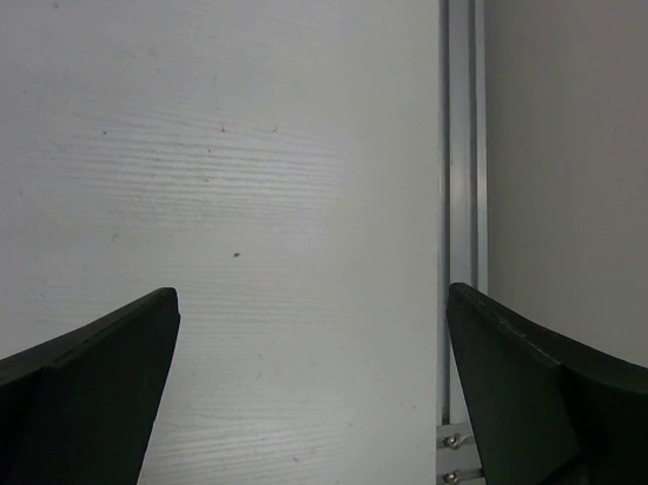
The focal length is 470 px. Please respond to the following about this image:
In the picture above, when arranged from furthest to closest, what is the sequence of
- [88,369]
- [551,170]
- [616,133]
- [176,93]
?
[551,170] → [616,133] → [176,93] → [88,369]

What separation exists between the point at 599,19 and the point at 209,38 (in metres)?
0.294

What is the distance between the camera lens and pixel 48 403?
8.2 cm

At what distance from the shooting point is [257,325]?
32.0cm

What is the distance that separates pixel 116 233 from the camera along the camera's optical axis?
0.952ft

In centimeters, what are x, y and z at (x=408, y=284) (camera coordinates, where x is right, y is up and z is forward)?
(6.6, -3.3, 36.5)

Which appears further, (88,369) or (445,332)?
(445,332)

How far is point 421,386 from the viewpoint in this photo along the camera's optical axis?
0.363 metres

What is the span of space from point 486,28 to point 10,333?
1.474 feet

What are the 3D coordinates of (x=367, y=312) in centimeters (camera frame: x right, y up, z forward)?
(3.2, -5.2, 35.0)

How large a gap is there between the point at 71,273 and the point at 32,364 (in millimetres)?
217

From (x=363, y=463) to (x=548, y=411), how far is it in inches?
11.53

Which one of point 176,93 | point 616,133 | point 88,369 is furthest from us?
point 616,133

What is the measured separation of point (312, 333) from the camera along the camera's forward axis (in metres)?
0.334

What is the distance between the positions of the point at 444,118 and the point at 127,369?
35.2 cm

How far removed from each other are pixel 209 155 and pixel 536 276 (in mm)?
282

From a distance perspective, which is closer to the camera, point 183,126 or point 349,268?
point 183,126

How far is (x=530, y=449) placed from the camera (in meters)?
0.088

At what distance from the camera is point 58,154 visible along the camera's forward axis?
28.0 centimetres

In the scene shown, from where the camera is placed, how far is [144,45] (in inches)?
11.91

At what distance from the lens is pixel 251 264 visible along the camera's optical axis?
0.320 metres

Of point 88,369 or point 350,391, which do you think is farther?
point 350,391

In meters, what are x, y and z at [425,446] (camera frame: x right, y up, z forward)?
(0.079, -0.159, 0.362)
